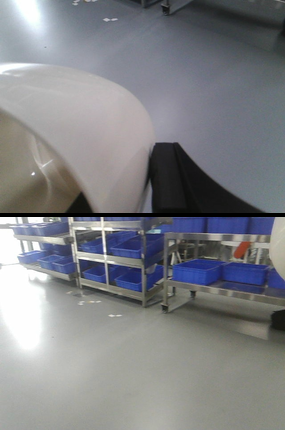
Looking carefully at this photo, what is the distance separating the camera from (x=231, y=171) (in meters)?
1.056

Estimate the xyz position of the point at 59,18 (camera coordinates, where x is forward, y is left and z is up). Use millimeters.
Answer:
(2272, 847, 824)

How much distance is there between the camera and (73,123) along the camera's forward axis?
12.4 cm

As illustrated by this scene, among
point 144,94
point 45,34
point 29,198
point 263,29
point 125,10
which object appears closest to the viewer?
point 29,198

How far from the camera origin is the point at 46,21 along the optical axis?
7.370 ft

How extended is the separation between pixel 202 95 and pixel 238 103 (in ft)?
0.695

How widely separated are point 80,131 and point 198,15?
86.81 inches

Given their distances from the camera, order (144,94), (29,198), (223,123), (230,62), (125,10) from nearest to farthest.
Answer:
1. (29,198)
2. (223,123)
3. (144,94)
4. (230,62)
5. (125,10)

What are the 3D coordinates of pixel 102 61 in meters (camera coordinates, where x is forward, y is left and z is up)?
(1.719, 0.307, 0.289)

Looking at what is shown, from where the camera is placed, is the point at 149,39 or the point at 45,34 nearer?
the point at 149,39

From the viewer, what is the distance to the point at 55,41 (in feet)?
6.494

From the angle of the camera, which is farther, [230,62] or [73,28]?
[73,28]

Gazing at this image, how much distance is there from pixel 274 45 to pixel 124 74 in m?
1.166

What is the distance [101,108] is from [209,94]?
1.335m

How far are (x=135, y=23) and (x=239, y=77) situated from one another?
110.0cm

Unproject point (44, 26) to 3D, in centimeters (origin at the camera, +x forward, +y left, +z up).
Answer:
(217.6, 95.5, 71.0)

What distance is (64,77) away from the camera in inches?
5.63

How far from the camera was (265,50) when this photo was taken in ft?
5.426

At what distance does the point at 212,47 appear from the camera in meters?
1.728

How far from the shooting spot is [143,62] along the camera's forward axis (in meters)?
1.671

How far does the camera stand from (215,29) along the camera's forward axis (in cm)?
190.7

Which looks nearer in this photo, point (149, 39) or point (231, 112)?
point (231, 112)

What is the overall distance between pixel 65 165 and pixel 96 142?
90mm
